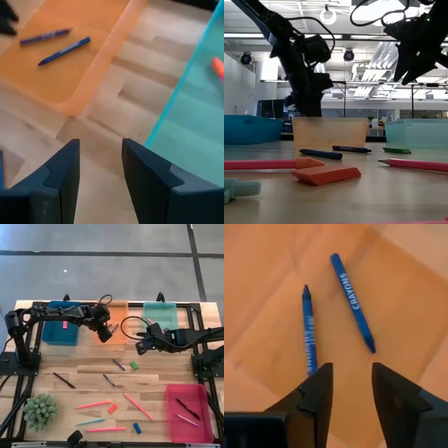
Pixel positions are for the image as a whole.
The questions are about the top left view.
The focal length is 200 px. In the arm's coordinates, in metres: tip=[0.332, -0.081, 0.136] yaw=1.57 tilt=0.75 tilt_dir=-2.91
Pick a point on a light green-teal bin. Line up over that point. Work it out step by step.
Light green-teal bin: pixel (192, 124)
Going straight down, the gripper lands at: (118, 170)
Error right in the picture ≈ 0.093 m
Error up in the picture ≈ 0.053 m
Picture right, in the arm's axes = (cos(yaw), sin(yaw)) = (cos(1.57), sin(1.57)) = (0.001, 1.000)
Picture up, in the arm's axes = (-sin(yaw), cos(yaw)) = (-1.000, 0.001)
Move = error right × picture right + error up × picture up = 0.093 × (0.001, 1.000) + 0.053 × (-1.000, 0.001) = (-0.053, 0.093) m
Target = tip + move = (0.332, -0.081) + (-0.053, 0.093) = (0.279, 0.012) m
Length of the move = √((-0.053)² + 0.093²) = 0.107 m
Lined up to begin with (within 0.02 m)? 0.107 ≥ 0.02, so no
